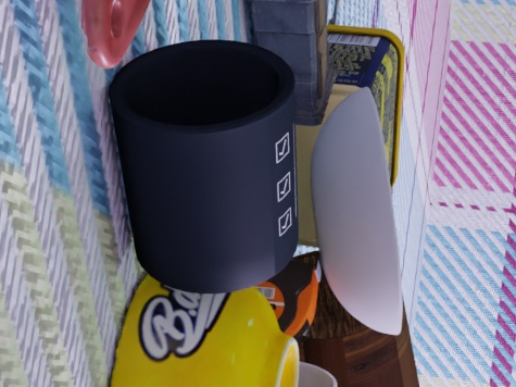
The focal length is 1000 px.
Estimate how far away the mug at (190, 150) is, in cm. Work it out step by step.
Endpoints: (201, 40), (201, 293)
Real span ≈ 10.6 cm
Span in pixels = 293 − 40 = 253 px
Depth = focal length × real span ÷ span in pixels = 1000 × 10.6 ÷ 253 = 41.9 cm
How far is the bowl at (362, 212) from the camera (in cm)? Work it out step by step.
Endpoints: (355, 91), (384, 334)
Real span ≈ 14.8 cm
Span in pixels = √((384 − 355)² + (334 − 91)²) = 245 px
Depth = focal length × real span ÷ span in pixels = 1000 × 14.8 ÷ 245 = 60.4 cm
